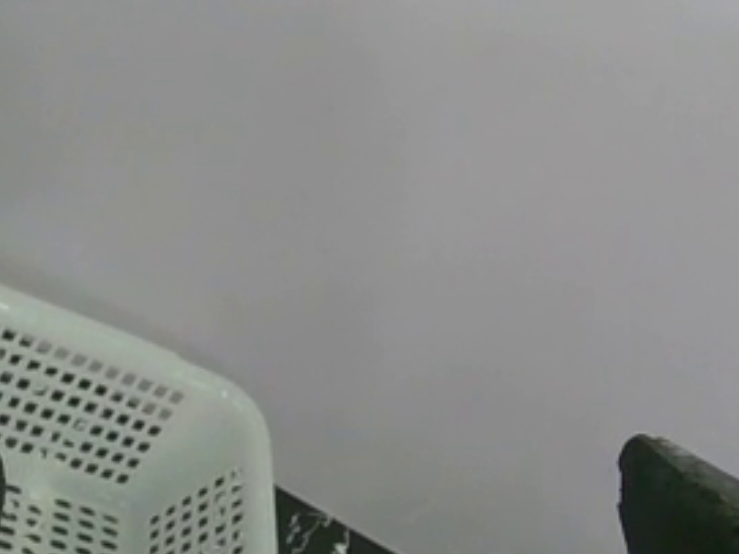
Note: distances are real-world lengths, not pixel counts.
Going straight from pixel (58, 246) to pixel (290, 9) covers twenty-two centimetres.
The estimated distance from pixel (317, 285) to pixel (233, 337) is seven centimetres.
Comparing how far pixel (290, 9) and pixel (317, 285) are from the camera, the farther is pixel (317, 285).
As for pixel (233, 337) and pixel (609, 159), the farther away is pixel (233, 337).
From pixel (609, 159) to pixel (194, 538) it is thirty-one centimetres.
